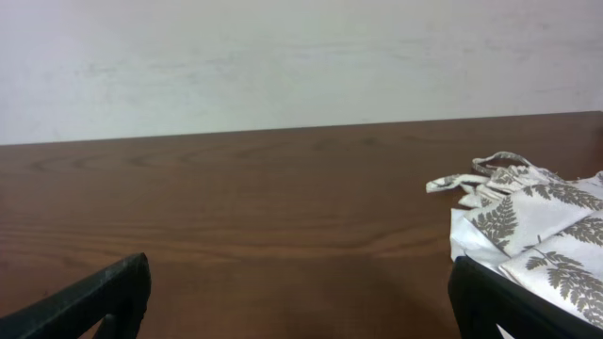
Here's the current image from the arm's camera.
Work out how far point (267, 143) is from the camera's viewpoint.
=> 22.6 inches
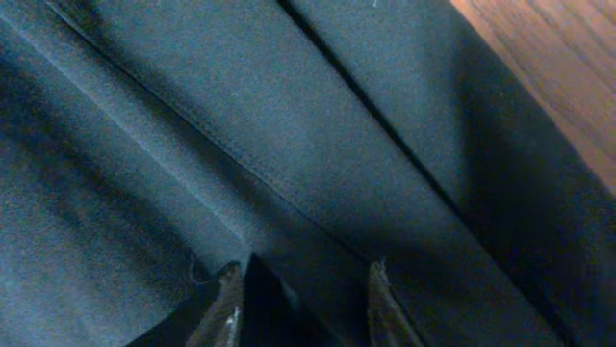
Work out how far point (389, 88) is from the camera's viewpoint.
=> 4.0 inches
